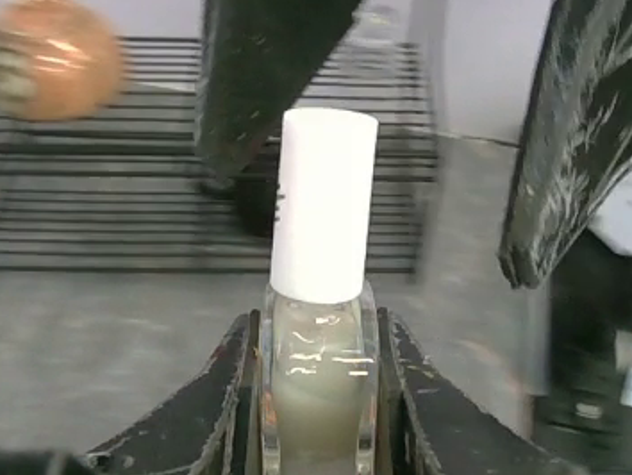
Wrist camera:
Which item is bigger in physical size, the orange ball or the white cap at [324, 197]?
the orange ball

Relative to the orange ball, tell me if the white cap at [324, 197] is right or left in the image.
right

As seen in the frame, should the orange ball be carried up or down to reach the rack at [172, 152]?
down

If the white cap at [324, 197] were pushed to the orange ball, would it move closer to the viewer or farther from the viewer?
farther

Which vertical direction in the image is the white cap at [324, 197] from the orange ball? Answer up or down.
down

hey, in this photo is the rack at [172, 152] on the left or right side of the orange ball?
right

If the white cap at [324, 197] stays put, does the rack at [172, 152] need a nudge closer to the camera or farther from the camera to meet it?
closer

